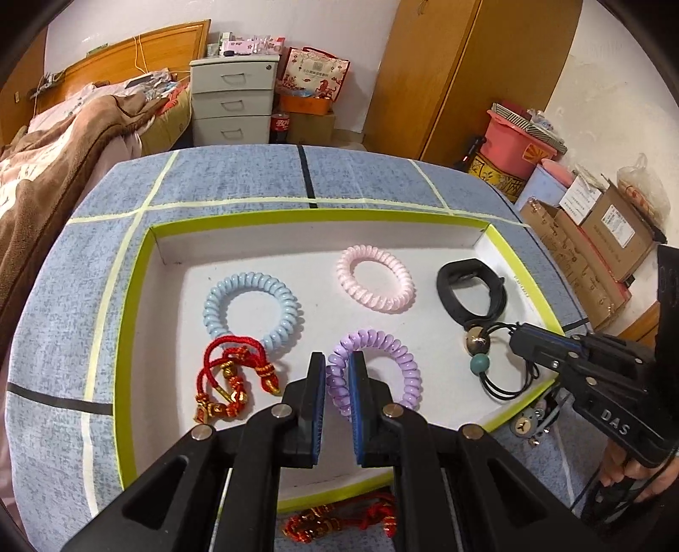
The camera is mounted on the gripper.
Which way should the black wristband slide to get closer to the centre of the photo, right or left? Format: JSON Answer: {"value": "left"}
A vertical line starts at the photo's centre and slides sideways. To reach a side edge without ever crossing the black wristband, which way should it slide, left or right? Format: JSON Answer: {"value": "left"}
